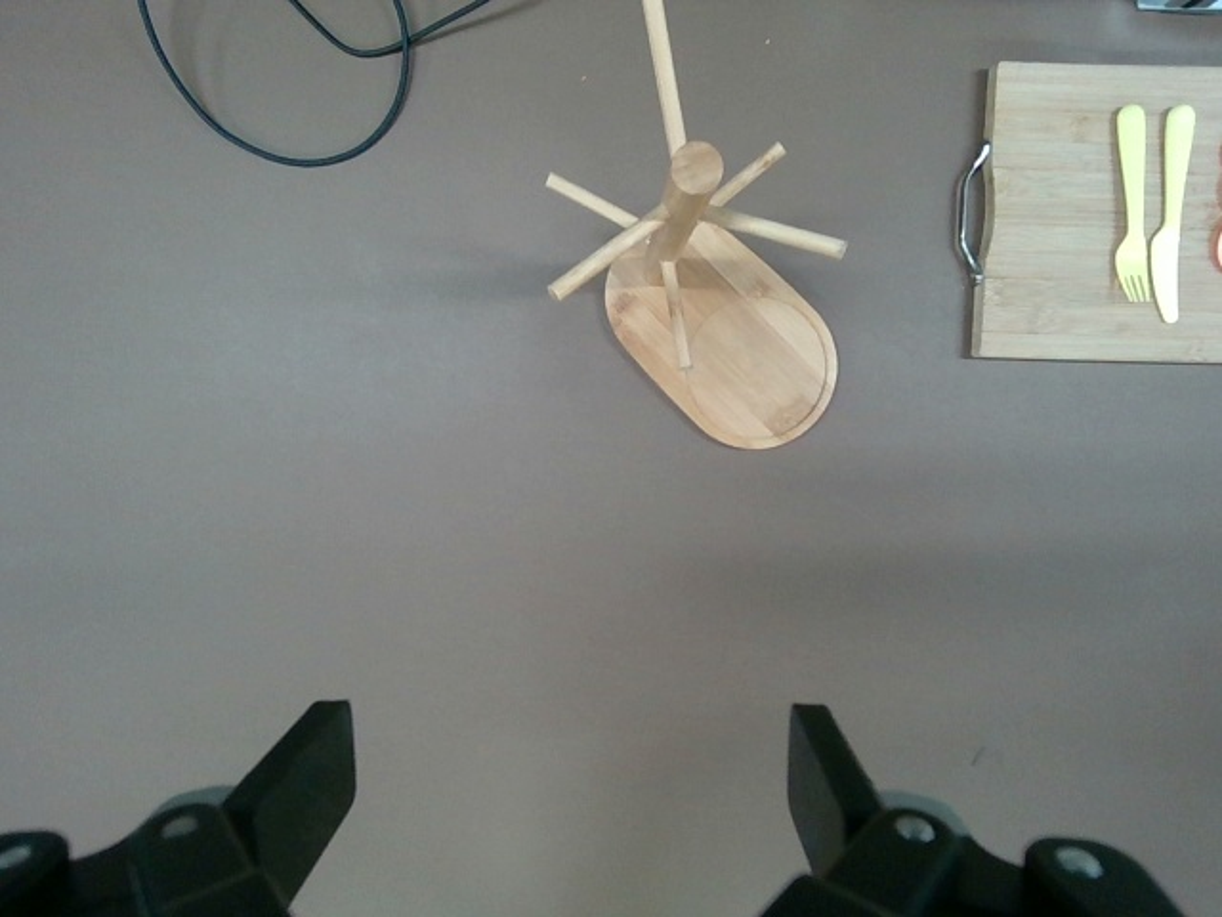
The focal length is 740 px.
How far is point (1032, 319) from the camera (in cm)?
61.6
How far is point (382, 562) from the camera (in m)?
0.65
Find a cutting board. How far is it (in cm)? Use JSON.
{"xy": [1051, 300], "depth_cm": 61.5}
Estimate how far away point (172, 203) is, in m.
0.62
